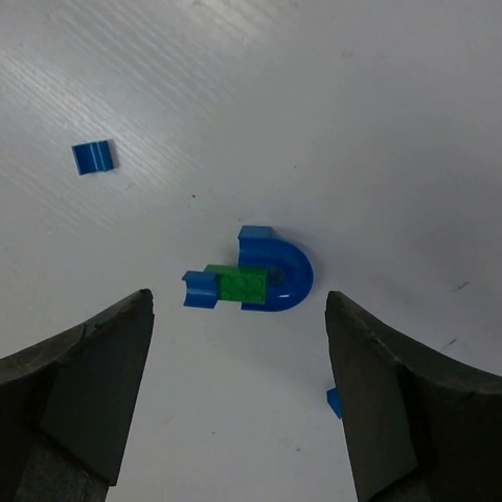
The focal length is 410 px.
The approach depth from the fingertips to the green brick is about thirty-five millimetres.
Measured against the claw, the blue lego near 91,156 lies left.
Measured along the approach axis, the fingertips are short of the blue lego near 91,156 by ninety-four millimetres.
